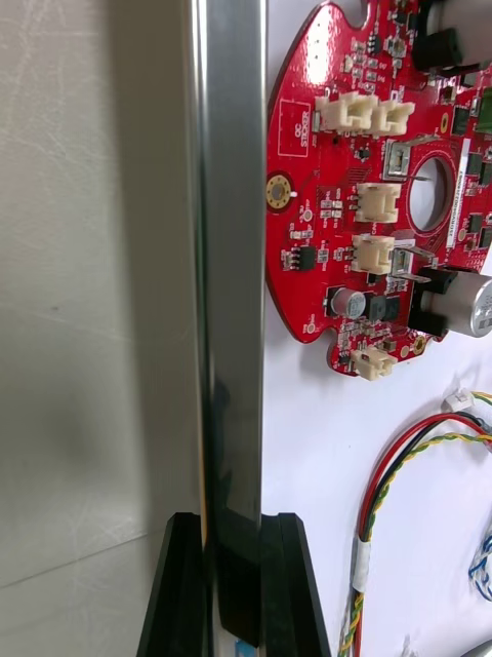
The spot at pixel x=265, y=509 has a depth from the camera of one hundred twenty-eight millimetres.
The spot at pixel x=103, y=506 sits one hundred four millimetres from the camera.
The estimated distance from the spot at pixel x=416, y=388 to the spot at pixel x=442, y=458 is forty-two millimetres.
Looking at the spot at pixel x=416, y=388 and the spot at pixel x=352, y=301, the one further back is the spot at pixel x=416, y=388.
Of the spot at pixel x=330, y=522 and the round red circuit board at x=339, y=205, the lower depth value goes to the round red circuit board at x=339, y=205.
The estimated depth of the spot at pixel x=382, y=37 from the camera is eighty-eight millimetres.
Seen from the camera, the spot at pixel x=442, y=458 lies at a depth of one hundred sixty-three millimetres.
